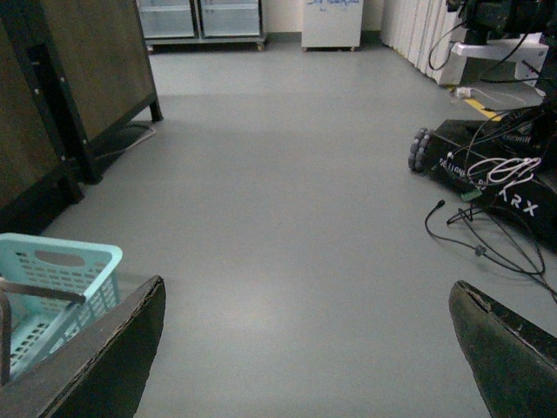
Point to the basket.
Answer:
(60, 261)

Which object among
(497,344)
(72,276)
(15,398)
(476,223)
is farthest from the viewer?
(476,223)

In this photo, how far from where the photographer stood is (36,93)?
0.978 meters

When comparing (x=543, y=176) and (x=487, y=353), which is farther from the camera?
(x=543, y=176)

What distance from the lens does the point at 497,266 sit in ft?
2.744

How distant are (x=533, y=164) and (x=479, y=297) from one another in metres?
1.040

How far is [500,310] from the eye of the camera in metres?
0.084

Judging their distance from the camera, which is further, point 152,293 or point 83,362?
point 152,293

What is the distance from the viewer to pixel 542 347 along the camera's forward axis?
7.1 cm

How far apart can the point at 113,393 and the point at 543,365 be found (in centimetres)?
8.9

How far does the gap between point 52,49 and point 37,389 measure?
49.33 inches

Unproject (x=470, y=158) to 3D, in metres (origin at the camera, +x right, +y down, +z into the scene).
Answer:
(0.568, -0.161, 1.020)

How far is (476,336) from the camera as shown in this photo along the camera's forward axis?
8.7 centimetres

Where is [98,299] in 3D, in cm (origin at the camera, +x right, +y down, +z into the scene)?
(-32.8, 15.7, 62.8)

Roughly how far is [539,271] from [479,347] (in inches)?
36.76

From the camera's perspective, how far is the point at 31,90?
0.964 metres

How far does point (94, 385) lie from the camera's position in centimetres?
6.7

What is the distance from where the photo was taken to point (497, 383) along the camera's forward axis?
0.081 meters
